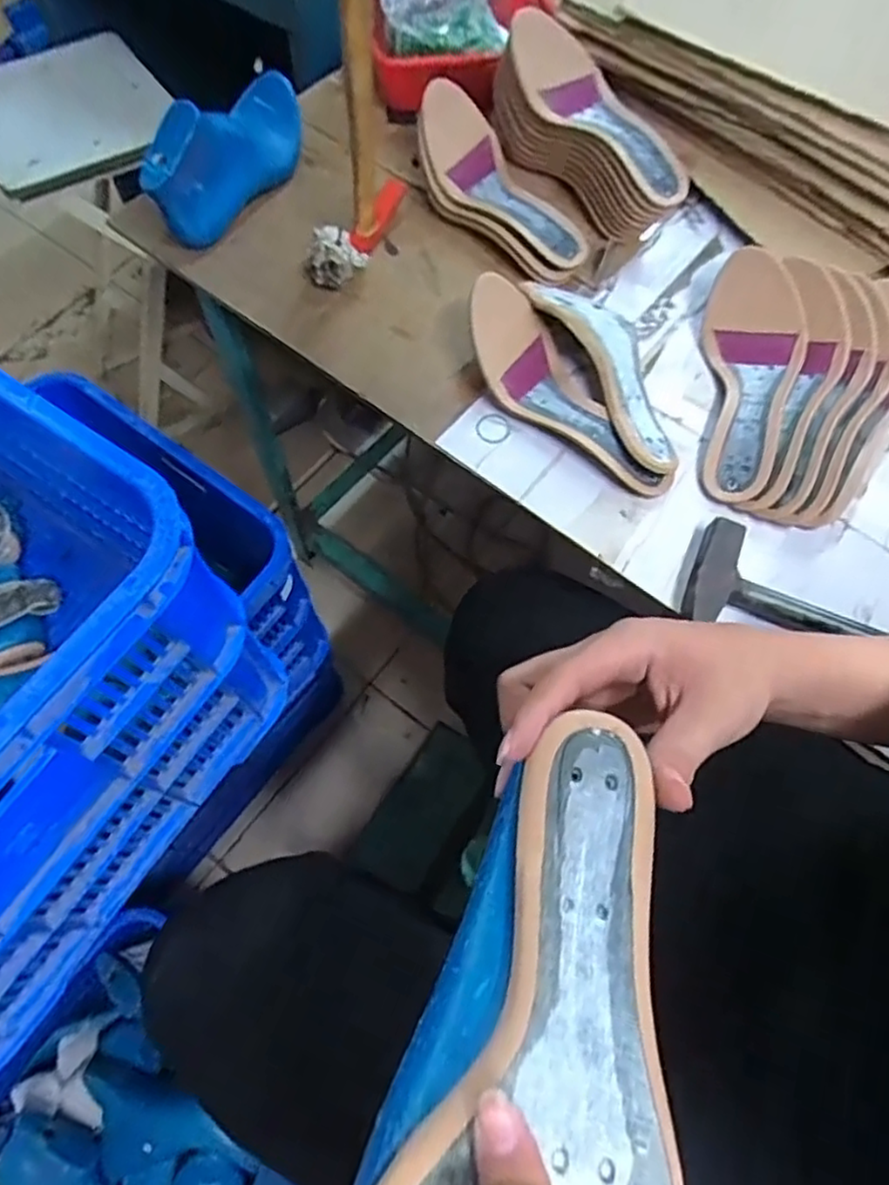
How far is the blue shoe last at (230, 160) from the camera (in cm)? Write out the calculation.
Opposite edges: (154, 202), (291, 83)
Physical span ≈ 18.4 cm
Span in pixels = sqrt((291 - 154)^2 + (202 - 83)^2) = 181 px
Focal length ≈ 680 px
Depth = focal length * physical span / span in pixels = 680 * 18.4 / 181 = 69.1 cm
